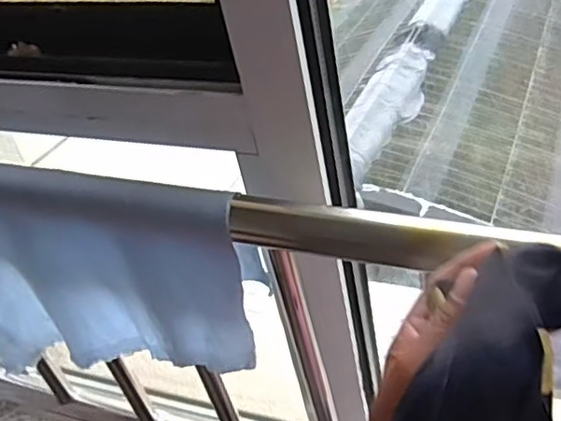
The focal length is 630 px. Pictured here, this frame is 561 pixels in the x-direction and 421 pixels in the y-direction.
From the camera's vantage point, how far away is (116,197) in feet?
1.677

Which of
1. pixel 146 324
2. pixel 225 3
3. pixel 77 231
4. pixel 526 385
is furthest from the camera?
pixel 146 324

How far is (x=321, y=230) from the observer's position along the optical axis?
17.94 inches

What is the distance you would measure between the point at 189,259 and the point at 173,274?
28mm

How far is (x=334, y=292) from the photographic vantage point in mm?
555

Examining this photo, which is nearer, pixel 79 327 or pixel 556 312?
pixel 556 312

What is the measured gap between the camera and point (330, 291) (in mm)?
556

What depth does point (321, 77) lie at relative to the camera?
45.3cm

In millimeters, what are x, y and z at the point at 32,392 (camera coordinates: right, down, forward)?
(-334, 248, 903)

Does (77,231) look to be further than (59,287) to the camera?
No

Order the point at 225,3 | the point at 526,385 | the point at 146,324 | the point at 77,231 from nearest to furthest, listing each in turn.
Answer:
1. the point at 526,385
2. the point at 225,3
3. the point at 77,231
4. the point at 146,324

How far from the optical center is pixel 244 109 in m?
0.474

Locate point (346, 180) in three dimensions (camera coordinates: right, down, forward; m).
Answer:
(0.057, -0.025, 0.530)

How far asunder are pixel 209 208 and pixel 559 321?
0.862 feet

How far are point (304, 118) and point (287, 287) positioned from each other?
138 mm

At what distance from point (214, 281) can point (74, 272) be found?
14.9 cm

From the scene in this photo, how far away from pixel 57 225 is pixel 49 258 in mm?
51

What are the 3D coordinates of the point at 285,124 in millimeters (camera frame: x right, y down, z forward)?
(5, -63, 466)

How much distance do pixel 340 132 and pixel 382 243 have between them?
4.38 inches

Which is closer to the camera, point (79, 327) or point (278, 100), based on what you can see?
point (278, 100)

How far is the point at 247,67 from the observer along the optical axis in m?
0.451

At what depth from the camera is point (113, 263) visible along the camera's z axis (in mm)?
559

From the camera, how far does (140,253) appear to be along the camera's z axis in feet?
1.753
